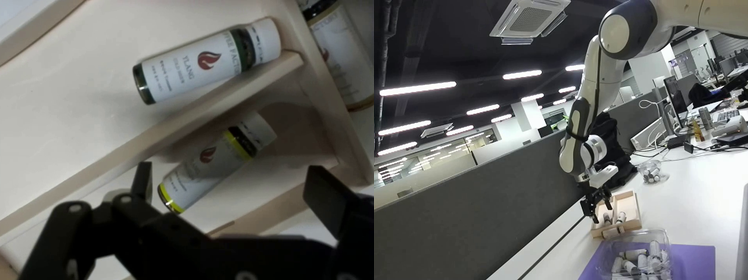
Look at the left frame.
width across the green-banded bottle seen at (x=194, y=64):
2.3 cm
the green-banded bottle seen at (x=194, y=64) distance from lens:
14.4 cm
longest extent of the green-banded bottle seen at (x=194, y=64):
7.7 cm
